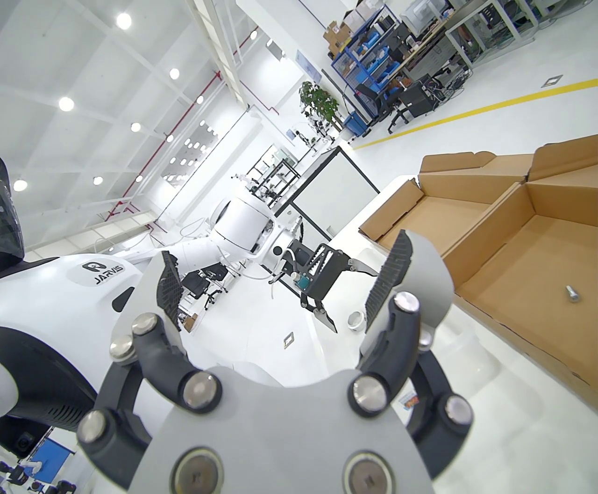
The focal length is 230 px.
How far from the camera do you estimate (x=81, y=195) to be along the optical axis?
185.94 inches

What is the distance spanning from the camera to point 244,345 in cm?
274.6

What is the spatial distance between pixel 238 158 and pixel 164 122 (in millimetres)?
1859

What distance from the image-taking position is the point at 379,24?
3.293 m

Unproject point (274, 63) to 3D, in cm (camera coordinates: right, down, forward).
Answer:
(-32.3, -437.6, 538.0)

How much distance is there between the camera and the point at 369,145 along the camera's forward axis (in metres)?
4.126

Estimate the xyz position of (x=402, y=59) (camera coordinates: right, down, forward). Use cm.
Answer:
(181.1, -287.0, 334.1)

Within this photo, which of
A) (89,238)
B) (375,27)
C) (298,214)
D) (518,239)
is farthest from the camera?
(89,238)

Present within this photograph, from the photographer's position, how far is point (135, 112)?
4.250 metres

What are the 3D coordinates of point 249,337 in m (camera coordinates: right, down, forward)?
(-0.495, 1.213, 2.821)

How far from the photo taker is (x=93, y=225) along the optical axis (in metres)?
5.609

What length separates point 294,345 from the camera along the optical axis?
1.928 m

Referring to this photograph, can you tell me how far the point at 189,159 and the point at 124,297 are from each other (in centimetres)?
635.8

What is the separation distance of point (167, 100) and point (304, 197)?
5171 millimetres

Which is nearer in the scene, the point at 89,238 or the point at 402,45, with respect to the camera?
the point at 402,45

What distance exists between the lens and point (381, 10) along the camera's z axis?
311.7 cm

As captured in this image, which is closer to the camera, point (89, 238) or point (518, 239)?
point (518, 239)

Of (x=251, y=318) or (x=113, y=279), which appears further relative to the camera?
(x=251, y=318)

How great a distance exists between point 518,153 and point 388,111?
3.127m

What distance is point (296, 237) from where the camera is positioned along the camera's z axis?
1.226ft

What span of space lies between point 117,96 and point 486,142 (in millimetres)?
5231

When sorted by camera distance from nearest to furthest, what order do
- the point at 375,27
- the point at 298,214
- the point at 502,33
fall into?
the point at 298,214
the point at 502,33
the point at 375,27

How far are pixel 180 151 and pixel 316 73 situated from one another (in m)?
3.857
